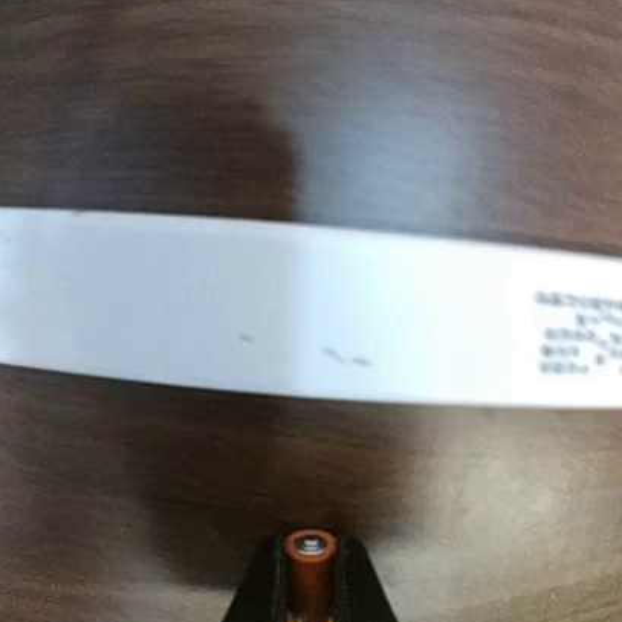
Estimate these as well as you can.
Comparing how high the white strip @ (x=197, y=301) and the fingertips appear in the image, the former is higher.
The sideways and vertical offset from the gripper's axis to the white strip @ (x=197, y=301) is 0.02 metres left and 0.05 metres up.
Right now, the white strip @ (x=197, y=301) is 0.06 metres from the gripper tips.
